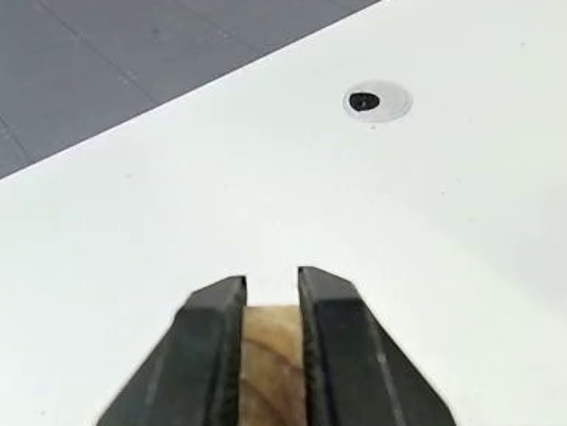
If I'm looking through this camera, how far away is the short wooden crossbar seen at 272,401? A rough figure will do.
Somewhere near 3 inches.

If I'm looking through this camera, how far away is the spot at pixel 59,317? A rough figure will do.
Somewhere near 12 inches.

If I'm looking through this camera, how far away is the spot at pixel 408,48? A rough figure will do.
Somewhere near 20 inches.

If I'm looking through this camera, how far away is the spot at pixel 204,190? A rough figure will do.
Somewhere near 15 inches.

